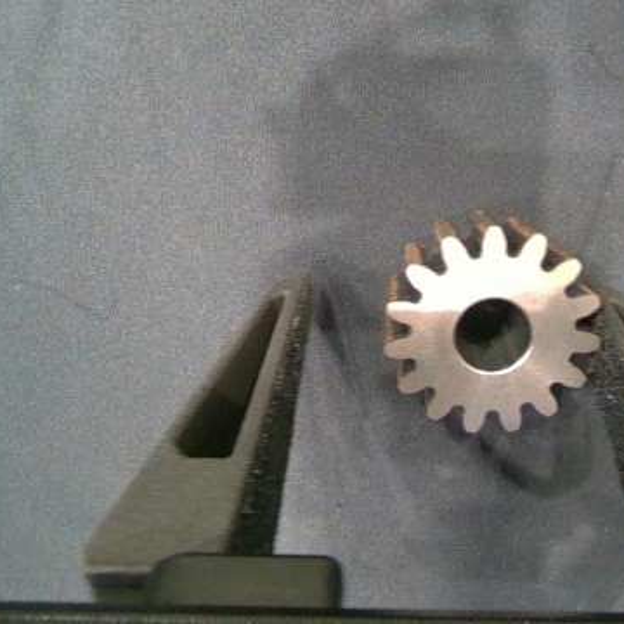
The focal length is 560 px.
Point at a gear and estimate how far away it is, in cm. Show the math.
Location: (510, 335)
Opposite edges: (492, 221), (492, 411)
Apparent span = 411 − 221 = 190 px
Actual span ≈ 3.9 cm
Distance from the camera = focal length × actual span / apparent span = 560 × 3.9 / 190 = 11.5 cm
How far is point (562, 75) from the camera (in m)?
0.12
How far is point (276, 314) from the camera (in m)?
0.11
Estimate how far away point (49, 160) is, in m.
0.12
